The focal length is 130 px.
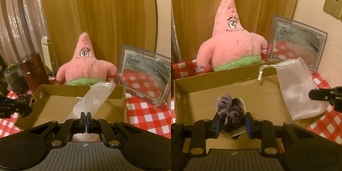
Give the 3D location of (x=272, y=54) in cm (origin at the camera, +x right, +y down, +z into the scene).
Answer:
(5.7, -11.1, 44.1)

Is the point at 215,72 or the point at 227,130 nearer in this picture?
the point at 227,130

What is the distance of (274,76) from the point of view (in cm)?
42.3

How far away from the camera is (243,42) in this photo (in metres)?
0.308

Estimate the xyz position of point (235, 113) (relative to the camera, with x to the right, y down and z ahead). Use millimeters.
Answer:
(-23, 30, 132)

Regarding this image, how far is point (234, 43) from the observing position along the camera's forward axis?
301 mm

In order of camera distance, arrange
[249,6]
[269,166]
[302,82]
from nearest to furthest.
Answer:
[269,166], [302,82], [249,6]

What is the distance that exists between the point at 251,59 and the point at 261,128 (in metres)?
0.264

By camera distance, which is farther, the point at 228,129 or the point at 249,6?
the point at 249,6

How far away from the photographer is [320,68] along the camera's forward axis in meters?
0.496

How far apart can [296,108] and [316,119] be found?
0.161 metres

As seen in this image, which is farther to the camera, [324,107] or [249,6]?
[249,6]

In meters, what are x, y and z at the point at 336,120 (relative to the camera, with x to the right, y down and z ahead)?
(0.277, 0.115, 0.356)

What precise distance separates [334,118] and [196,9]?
1.815ft

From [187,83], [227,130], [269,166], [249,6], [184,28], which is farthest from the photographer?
[249,6]

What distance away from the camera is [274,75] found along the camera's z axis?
427 mm

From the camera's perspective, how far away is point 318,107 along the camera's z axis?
210 millimetres

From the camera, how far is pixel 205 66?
30.8 cm

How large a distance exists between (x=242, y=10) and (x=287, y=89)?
31.3cm

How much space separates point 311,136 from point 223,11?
0.363 meters

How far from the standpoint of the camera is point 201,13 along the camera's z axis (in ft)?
1.016

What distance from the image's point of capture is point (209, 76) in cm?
30.4

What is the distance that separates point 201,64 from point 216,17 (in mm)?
151
